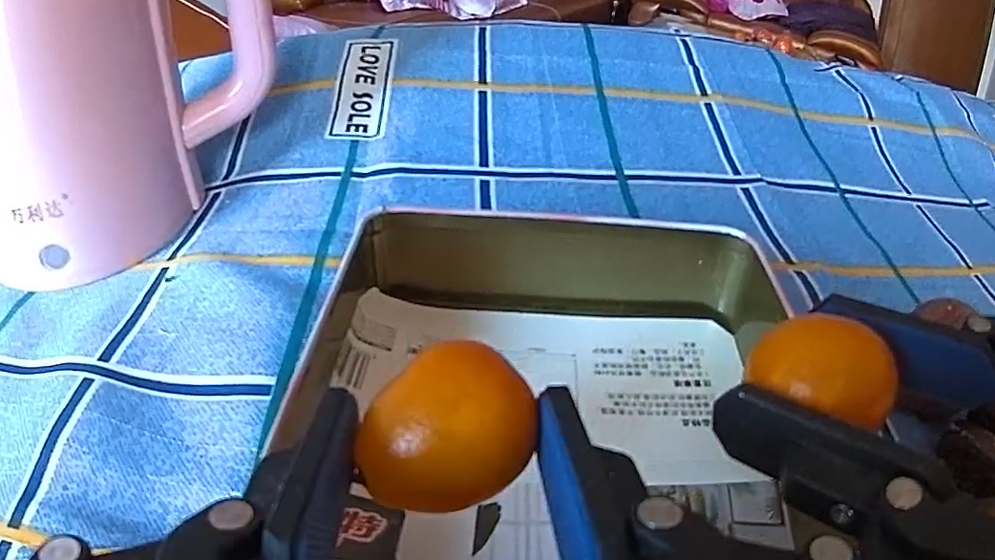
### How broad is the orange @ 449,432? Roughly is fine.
around 4 cm

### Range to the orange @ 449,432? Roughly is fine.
around 10 cm

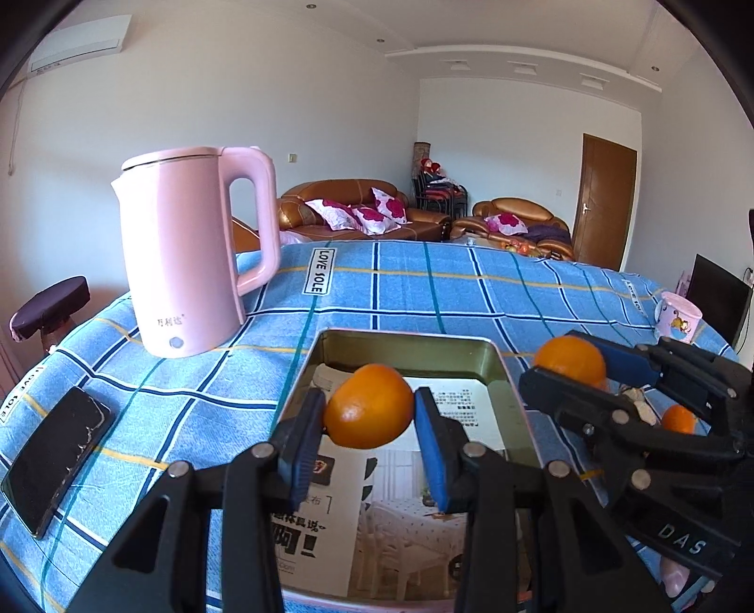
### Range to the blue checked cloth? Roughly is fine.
around 20 cm

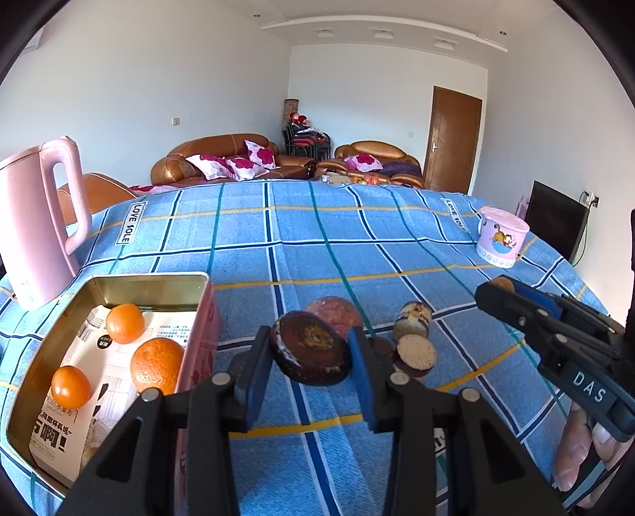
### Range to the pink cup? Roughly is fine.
around 31 cm

